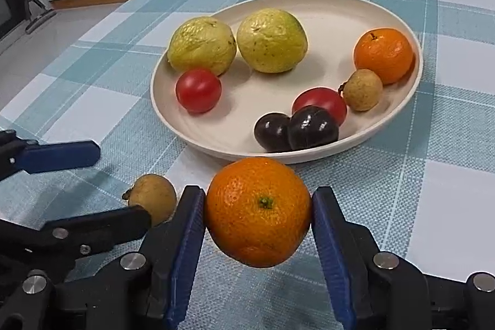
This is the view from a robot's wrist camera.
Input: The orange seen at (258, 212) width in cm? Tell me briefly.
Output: About 3.7 cm.
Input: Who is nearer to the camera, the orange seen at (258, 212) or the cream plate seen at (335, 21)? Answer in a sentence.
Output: Pretty sure it's the orange.
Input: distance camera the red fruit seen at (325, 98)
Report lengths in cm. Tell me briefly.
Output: Around 18.9 cm.
